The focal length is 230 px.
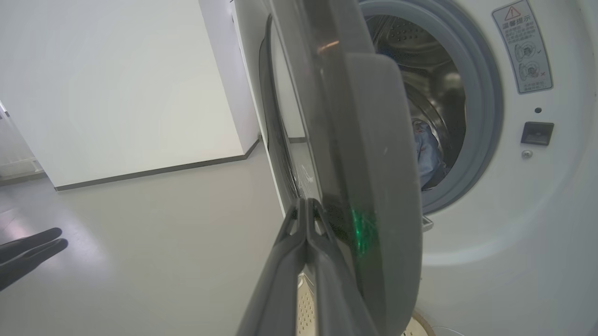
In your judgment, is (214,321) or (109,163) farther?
(109,163)

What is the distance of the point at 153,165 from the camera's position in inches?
72.59

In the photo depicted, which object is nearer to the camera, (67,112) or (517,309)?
(517,309)

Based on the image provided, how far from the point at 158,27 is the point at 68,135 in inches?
44.01

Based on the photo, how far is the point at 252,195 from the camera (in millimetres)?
1353

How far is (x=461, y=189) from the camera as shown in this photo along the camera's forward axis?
11.55 inches

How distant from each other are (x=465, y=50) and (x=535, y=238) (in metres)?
0.215

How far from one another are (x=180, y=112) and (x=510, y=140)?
1.956 metres

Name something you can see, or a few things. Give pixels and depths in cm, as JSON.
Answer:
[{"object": "door latch socket", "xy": [537, 133], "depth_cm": 21.3}]

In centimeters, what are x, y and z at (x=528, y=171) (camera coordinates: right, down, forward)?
(24.2, -1.6, 23.1)

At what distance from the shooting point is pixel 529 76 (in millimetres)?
200

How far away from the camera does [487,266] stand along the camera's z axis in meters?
0.294

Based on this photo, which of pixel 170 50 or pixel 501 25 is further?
pixel 170 50

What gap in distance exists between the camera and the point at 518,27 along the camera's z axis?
0.630 ft

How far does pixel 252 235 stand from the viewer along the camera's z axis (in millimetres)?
1009

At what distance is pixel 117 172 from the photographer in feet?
6.088

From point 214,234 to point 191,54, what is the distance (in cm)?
130.6

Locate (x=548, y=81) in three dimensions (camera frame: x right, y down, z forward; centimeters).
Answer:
(22.5, -9.4, 19.2)
